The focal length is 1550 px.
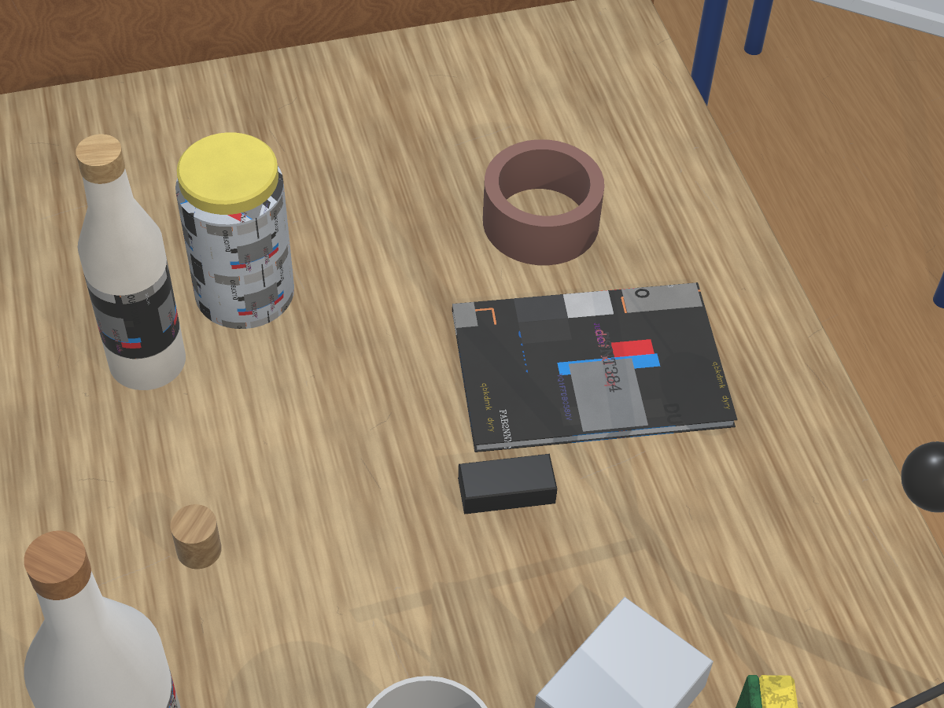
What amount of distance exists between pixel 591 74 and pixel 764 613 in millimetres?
564

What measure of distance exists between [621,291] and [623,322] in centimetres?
3.2

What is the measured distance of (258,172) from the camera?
3.741 feet

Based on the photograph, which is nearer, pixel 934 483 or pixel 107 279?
pixel 934 483

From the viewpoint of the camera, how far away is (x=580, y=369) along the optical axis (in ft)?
3.973

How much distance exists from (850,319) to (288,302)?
3.439ft

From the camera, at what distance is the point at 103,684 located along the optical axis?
0.825m

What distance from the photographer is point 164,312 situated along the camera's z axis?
1148 mm

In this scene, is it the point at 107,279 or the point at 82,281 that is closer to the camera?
the point at 107,279

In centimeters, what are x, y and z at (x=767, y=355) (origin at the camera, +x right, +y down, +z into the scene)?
(23.6, 0.1, 123.7)

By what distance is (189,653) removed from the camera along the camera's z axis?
1.066m

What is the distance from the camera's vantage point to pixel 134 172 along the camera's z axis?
4.404ft

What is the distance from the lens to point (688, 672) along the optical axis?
1024 mm

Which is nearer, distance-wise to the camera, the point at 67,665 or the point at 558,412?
the point at 67,665

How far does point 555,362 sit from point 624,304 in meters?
0.083

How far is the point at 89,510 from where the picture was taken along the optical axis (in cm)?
113.4

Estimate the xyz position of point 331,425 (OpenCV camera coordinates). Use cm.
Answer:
(-10.7, 5.4, 118.6)
